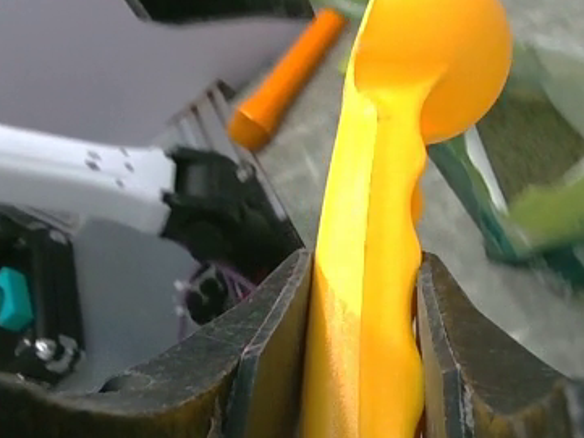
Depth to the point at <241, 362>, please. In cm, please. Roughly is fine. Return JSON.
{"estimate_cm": 8}

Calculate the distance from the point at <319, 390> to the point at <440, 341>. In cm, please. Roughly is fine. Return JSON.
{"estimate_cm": 3}

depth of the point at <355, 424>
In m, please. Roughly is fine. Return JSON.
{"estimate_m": 0.11}

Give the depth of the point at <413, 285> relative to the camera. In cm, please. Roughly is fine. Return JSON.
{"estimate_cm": 13}

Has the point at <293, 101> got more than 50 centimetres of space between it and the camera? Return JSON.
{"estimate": true}

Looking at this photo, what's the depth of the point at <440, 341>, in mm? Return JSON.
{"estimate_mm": 89}

